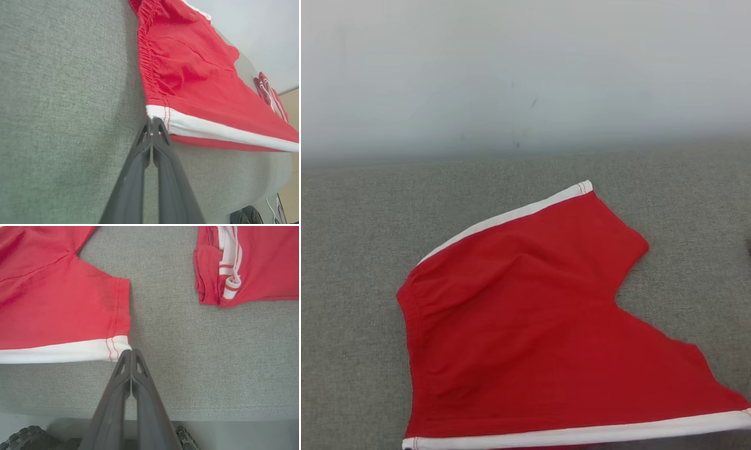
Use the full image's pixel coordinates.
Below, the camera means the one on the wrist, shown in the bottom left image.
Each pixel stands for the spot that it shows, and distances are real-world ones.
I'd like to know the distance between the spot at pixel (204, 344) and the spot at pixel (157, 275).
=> 11.5 centimeters
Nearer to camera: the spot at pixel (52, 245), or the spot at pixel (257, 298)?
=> the spot at pixel (257, 298)
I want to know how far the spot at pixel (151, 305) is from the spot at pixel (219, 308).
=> 8.9 centimeters
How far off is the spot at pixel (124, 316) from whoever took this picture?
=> 20.8 centimeters
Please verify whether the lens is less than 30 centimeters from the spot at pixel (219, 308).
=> yes
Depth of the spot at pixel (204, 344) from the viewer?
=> 20.4 centimeters
